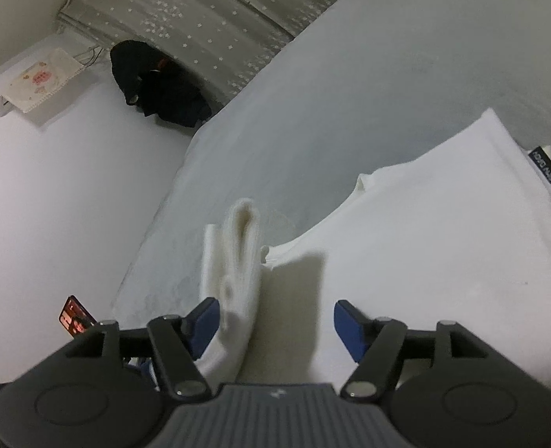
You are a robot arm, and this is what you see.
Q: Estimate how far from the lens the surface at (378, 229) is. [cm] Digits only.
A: 20.3
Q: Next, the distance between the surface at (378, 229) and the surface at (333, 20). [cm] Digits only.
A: 94.8
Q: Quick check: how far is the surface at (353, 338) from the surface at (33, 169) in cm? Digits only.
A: 228.6
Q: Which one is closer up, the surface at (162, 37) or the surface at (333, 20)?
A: surface at (333, 20)
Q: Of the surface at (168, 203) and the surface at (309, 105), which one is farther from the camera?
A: surface at (168, 203)
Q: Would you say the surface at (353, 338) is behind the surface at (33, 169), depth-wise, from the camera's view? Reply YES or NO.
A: NO
